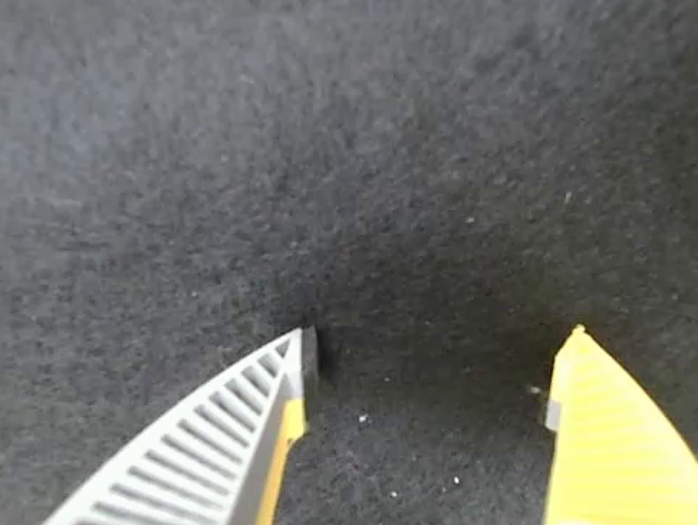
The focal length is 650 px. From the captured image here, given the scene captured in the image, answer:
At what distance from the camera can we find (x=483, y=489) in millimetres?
106

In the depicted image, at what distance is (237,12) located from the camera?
2.87 inches

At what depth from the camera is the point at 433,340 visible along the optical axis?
93mm

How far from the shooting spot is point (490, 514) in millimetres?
108

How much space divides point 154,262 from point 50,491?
4.9cm

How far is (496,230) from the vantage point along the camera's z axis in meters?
0.08

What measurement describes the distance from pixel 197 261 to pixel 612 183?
0.179 ft

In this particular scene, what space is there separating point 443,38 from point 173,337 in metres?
0.06

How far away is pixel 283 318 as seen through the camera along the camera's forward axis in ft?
0.30

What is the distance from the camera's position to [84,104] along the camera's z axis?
0.08 metres

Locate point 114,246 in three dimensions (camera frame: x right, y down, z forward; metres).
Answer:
(-0.031, -0.002, 0.088)

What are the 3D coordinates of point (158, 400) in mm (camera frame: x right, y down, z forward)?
(-29, 21, 99)

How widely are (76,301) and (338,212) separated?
3.9cm

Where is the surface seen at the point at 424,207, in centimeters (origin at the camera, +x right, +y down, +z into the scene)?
(1.0, -0.7, 8.3)

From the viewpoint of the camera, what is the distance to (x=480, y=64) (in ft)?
0.24

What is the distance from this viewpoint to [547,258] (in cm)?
8.6

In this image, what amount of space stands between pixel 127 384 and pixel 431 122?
5.9 centimetres

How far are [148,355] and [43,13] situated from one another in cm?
4.7
